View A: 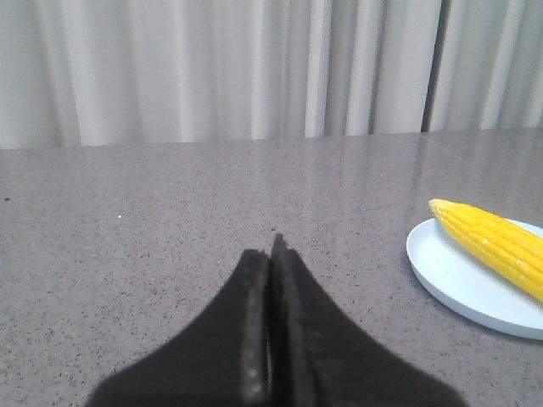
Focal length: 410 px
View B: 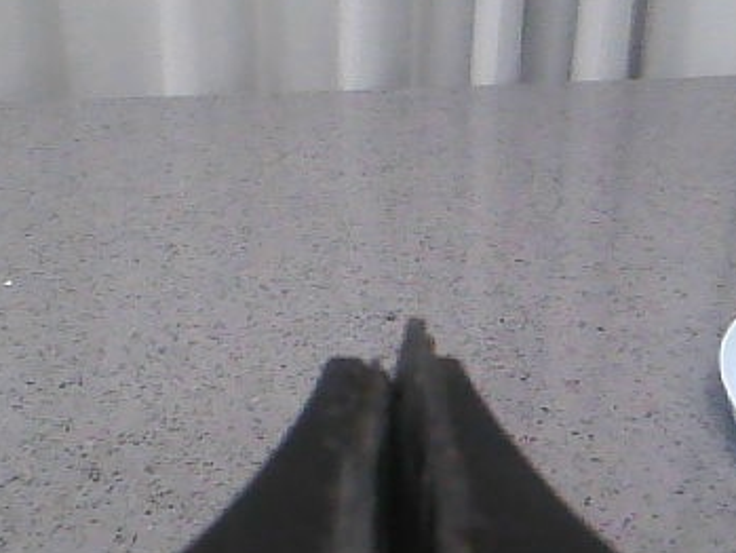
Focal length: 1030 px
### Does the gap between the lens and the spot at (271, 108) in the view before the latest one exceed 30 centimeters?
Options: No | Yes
Yes

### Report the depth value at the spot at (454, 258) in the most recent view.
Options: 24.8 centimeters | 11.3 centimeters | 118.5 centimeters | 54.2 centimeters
54.2 centimeters

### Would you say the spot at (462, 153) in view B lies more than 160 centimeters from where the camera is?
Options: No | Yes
No

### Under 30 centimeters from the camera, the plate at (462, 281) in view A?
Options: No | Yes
No

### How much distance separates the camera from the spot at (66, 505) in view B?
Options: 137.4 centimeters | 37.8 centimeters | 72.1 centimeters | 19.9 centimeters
37.8 centimeters

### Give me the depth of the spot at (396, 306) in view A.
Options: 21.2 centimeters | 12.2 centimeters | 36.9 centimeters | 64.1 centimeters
36.9 centimeters

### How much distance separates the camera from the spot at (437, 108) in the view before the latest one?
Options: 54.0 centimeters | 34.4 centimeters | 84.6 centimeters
84.6 centimeters

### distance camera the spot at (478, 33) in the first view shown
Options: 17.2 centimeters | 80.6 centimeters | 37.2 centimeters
80.6 centimeters

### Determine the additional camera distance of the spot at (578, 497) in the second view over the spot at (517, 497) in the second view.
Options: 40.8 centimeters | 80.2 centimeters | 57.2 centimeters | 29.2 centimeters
29.2 centimeters

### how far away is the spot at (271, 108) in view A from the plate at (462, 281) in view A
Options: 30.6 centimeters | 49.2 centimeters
49.2 centimeters

